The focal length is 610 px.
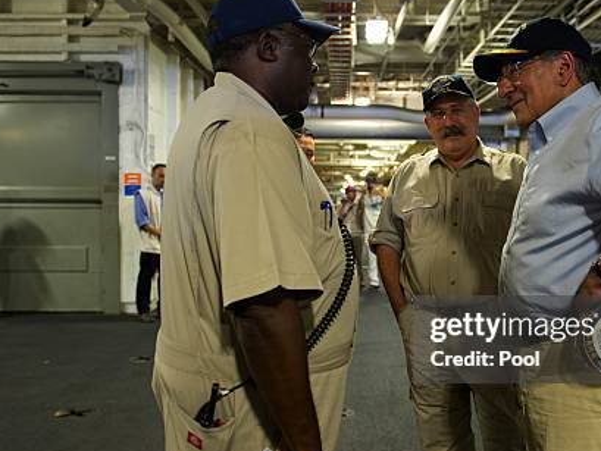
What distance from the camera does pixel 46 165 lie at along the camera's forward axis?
290 inches

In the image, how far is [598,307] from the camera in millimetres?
1310

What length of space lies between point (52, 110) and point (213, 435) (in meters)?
7.04

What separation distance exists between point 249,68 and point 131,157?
619 cm

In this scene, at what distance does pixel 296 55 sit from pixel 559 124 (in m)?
0.72

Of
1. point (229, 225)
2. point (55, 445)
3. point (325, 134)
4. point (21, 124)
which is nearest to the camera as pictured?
point (229, 225)

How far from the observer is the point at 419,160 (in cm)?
234

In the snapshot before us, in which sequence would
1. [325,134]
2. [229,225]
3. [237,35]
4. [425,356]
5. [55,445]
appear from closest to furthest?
[229,225]
[237,35]
[425,356]
[55,445]
[325,134]

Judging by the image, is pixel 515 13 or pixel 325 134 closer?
pixel 515 13

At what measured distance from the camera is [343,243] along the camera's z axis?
1235mm

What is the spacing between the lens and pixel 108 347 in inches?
214

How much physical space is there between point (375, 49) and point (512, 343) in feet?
27.1

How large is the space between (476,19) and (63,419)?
626cm

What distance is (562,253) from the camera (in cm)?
138

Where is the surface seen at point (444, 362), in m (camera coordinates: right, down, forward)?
(0.50, 0.47, 2.08)

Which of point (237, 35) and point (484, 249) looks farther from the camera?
point (484, 249)

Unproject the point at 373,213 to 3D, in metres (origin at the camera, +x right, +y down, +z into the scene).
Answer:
(1.20, -0.19, 9.96)

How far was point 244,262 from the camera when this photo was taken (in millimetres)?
992

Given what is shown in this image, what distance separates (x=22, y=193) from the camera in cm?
736

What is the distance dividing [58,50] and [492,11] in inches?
190

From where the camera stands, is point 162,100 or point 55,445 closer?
point 55,445

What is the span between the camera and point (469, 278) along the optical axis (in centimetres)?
211

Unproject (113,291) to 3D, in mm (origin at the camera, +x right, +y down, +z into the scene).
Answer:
(-2146, 766, 7164)
